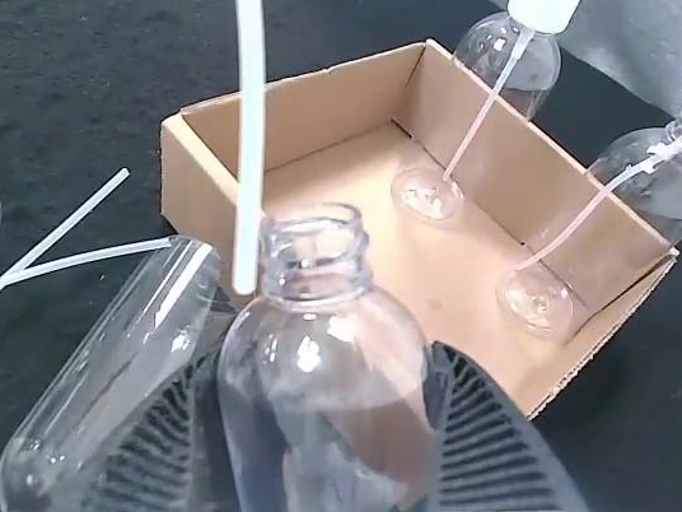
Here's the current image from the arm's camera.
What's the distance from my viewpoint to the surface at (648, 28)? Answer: 39.1 cm
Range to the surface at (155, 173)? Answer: 24.4 cm
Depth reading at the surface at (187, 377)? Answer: 10.8 cm
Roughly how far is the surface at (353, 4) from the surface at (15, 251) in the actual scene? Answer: 25.3 cm
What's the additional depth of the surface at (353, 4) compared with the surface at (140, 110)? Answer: 10.1 cm
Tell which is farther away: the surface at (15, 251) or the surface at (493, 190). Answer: the surface at (493, 190)
